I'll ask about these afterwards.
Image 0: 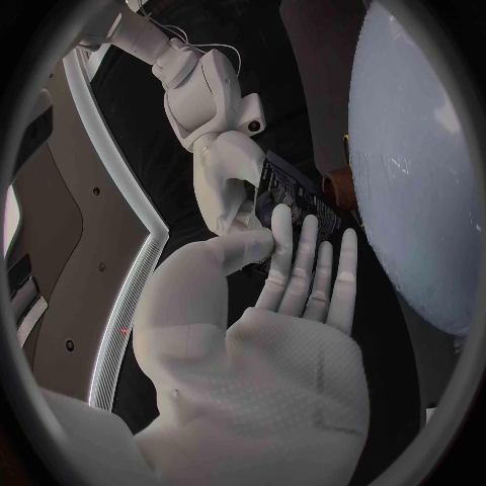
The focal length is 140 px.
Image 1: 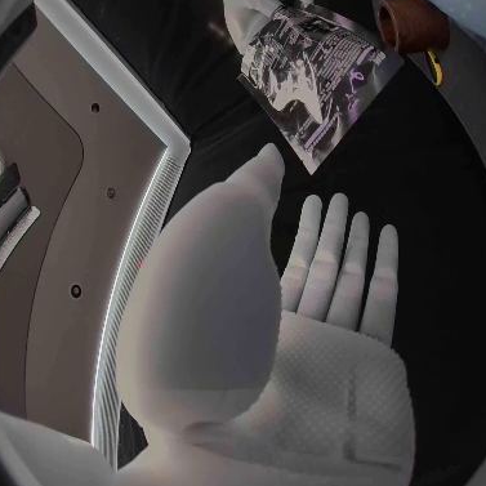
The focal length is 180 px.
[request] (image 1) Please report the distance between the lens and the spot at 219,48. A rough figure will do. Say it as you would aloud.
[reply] Thirty-four inches
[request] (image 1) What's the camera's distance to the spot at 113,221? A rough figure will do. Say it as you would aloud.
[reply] Forty-two inches
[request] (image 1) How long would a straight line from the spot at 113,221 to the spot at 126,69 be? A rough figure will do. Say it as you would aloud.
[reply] Forty-one inches
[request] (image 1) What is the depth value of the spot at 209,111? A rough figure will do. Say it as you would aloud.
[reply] Fifty-one inches
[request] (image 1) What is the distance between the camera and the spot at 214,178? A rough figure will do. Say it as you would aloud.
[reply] Forty-four inches
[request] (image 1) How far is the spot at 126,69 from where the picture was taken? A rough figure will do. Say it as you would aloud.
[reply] Thirty-nine inches
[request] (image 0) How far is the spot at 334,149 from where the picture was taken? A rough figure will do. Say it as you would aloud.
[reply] Fifteen inches
